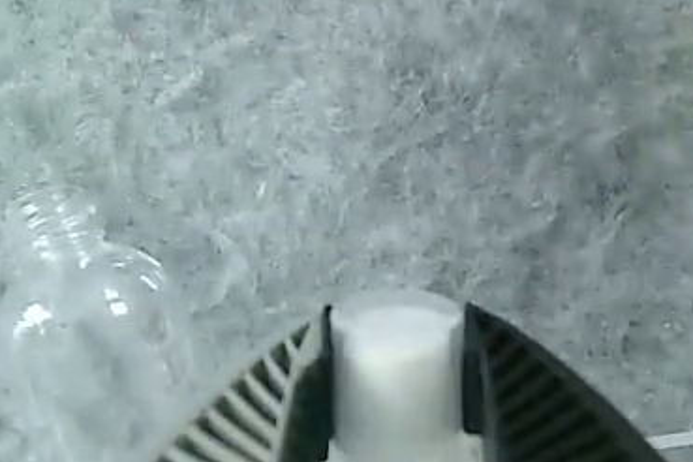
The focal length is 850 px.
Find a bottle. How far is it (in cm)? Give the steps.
Pixel: (92, 322)
Endpoints: (5, 365), (171, 294)
Size in the image = sqrt((171 - 5)**2 + (365 - 294)**2) = 181 px
Real size ~ 4.4 cm
Depth = focal length * real size / size in the image = 850 * 4.4 / 181 = 20.7 cm
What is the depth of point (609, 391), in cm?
21.6
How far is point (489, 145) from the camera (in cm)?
22.4
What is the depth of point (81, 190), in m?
0.221
